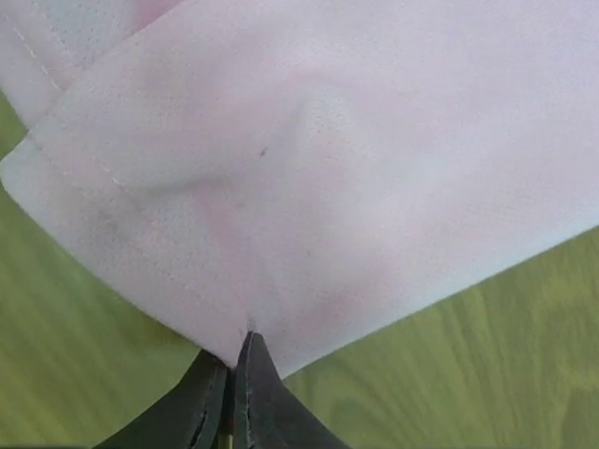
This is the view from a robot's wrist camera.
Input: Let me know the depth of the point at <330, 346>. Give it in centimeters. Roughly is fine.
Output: 16 cm.
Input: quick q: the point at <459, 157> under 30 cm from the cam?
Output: Yes.
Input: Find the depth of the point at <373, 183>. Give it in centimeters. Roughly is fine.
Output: 14 cm.
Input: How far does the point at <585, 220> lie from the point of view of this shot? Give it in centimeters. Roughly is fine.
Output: 16 cm.
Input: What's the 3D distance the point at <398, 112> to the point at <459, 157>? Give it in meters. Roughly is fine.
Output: 0.02 m.
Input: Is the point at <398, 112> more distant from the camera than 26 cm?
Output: No.
